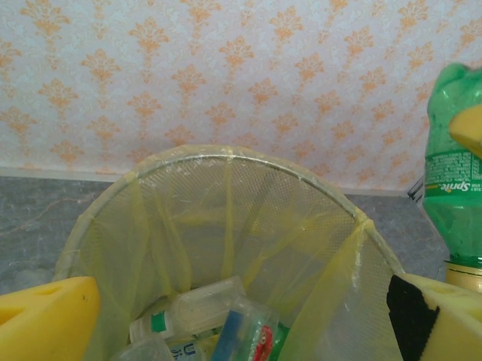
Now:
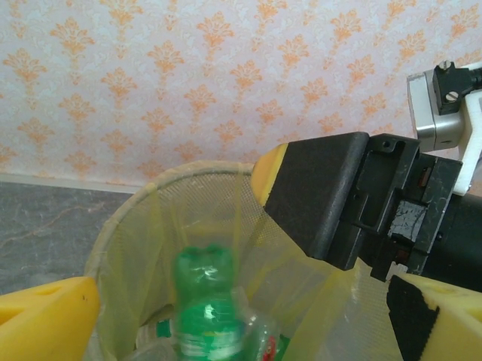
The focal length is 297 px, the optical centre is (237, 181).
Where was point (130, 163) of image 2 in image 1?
[120, 151]
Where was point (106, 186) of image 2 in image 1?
[96, 176]
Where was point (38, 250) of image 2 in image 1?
[26, 245]
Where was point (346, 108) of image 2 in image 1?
[344, 85]
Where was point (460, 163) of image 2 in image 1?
moved
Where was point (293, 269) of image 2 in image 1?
[290, 257]
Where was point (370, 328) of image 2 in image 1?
[372, 318]
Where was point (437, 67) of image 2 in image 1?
moved
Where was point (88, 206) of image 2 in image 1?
[77, 197]
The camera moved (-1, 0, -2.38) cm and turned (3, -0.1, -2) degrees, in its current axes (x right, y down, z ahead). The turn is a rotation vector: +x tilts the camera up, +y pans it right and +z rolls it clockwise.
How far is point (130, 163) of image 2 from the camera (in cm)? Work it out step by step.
Match in image 1: (120, 151)
Lens distortion: small
Corrected for the turn = (120, 151) rotated by (-3, 0.1, 2) degrees = (122, 163)
Disparity in x = 122 - 130 = -8 px, too small to triangulate
Estimated depth ≈ 63.0 cm
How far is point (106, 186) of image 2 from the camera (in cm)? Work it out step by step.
Match in image 1: (96, 176)
Lens distortion: small
Corrected for the turn = (96, 176) rotated by (-3, 0.1, 2) degrees = (97, 187)
Disparity in x = 97 - 106 = -9 px, too small to triangulate
Estimated depth ≈ 63.7 cm
